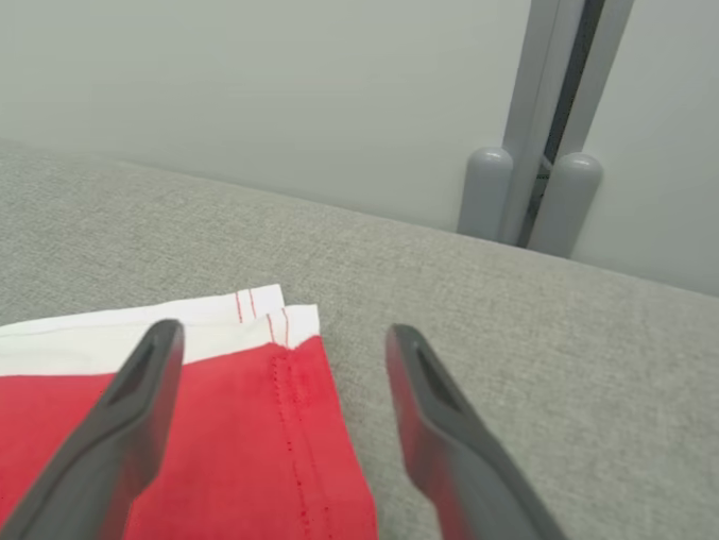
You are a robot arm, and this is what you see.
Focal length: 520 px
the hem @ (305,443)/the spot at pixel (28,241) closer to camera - the hem @ (305,443)
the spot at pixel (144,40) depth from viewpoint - 55.6 centimetres
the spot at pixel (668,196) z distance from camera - 47.6 centimetres
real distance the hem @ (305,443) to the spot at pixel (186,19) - 50.9 centimetres
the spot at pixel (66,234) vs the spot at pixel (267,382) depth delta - 8.0 centimetres
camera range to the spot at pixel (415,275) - 21.6 centimetres
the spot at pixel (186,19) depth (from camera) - 52.0 centimetres
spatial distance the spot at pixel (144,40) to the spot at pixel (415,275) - 49.3 centimetres
